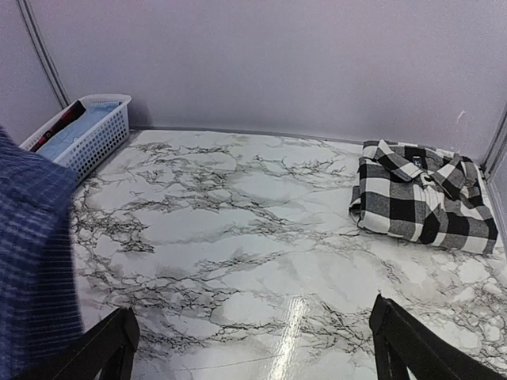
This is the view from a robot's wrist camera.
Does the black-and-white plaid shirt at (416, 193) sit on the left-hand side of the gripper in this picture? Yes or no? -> No.
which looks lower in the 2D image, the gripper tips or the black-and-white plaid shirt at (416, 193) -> In the 2D image, the gripper tips appear lower than the black-and-white plaid shirt at (416, 193).
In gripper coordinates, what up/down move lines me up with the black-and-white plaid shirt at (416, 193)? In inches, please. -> The gripper should go 2.7 in down.
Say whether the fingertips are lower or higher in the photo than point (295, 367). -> In the photo, the fingertips appear higher than point (295, 367).
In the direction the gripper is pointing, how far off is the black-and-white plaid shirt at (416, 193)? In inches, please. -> Roughly 9.4 in ahead of the tips.
